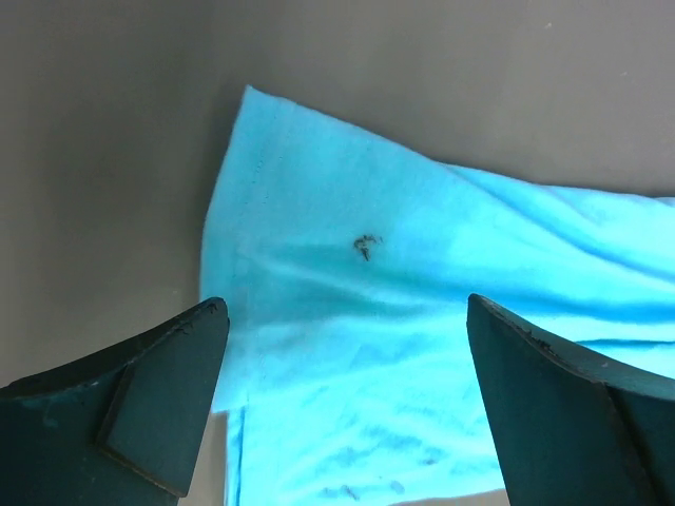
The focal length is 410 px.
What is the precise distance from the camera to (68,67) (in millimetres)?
130

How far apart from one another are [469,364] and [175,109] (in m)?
0.186

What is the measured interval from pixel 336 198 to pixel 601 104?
0.517 feet

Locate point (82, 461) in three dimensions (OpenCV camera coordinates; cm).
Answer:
(-4.4, 3.5, 6.9)

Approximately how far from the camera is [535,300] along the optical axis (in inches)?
8.67

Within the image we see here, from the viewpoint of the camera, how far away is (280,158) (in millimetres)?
153

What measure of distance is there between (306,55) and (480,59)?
8.1 cm

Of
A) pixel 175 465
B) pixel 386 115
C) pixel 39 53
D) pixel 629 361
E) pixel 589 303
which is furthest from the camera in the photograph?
pixel 629 361

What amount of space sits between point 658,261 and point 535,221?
10.3 cm

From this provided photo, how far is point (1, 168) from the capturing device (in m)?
0.131

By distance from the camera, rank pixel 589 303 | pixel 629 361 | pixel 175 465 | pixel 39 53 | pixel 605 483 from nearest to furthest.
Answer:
pixel 605 483
pixel 175 465
pixel 39 53
pixel 589 303
pixel 629 361

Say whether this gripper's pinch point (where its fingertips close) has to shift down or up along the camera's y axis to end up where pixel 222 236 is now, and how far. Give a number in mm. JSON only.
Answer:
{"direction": "up", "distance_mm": 25}

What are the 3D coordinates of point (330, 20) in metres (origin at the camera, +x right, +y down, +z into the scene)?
(-0.005, -0.089, 0.155)

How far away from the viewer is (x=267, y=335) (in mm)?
156

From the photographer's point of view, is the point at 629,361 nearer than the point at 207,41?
No

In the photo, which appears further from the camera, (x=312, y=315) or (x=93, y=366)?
(x=312, y=315)

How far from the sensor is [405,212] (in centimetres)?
17.9

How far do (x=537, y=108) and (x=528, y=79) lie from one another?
0.015 meters

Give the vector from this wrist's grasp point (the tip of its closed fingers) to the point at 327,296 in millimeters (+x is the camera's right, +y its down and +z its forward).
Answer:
(-7, -2, 20)

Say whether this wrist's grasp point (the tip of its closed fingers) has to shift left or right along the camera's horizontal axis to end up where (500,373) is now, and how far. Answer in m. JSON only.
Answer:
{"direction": "right", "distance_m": 0.044}

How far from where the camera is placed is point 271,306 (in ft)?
0.524

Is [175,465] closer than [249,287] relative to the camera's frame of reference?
Yes

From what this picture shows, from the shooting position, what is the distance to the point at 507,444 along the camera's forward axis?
0.111 m

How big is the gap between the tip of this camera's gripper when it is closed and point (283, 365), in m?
0.036

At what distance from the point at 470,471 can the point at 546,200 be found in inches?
6.47

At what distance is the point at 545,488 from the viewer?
0.295ft

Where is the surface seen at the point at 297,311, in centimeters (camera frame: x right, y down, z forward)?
(-1.8, 2.3, 16.3)
